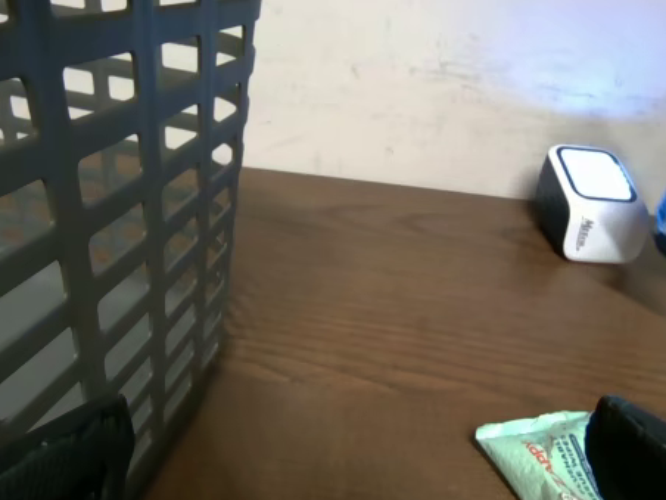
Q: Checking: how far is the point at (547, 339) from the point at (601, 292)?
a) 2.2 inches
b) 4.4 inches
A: b) 4.4 inches
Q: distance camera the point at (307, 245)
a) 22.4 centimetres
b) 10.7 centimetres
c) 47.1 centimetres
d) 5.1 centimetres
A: c) 47.1 centimetres
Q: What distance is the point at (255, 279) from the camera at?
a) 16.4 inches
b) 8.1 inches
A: a) 16.4 inches
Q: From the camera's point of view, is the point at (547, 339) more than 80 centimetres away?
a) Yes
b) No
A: b) No
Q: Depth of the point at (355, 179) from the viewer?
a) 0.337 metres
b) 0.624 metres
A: b) 0.624 metres
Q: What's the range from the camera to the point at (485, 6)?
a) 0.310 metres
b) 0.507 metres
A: b) 0.507 metres
